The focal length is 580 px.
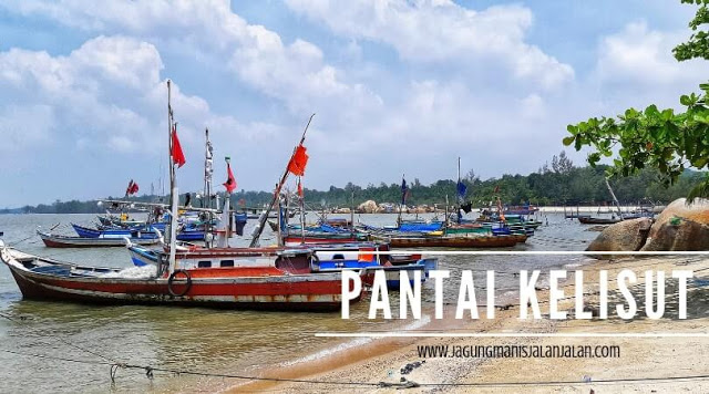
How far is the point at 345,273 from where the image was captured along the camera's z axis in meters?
15.4

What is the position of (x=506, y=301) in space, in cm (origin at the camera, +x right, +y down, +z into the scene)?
(499, 343, 1911)

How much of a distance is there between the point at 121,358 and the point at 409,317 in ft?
26.2

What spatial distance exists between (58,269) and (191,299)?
767 centimetres

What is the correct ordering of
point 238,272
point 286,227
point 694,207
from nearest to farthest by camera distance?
point 238,272, point 694,207, point 286,227

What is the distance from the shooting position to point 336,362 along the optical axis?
12.6 metres

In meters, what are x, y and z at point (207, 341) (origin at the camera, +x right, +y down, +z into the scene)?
(-3.93, 3.87, 15.61)

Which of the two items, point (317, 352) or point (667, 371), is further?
point (317, 352)

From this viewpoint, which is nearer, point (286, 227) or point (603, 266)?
point (603, 266)

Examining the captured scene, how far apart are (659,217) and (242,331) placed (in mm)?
20841

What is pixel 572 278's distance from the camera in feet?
79.5

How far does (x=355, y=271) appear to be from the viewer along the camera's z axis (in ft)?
64.1

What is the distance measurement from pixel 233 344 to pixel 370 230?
123ft

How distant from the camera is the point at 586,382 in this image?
823cm

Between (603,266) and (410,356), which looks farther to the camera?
(603,266)

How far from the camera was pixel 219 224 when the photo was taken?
24.2m

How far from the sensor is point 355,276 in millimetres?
18391

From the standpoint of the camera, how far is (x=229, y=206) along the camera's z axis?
81.6ft

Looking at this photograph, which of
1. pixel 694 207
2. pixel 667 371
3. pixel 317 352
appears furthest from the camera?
pixel 694 207

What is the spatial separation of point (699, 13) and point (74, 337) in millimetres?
19046

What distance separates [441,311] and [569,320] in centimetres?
445

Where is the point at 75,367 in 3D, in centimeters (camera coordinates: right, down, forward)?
(-633, 389, 1323)

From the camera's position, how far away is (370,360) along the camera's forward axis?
40.5ft
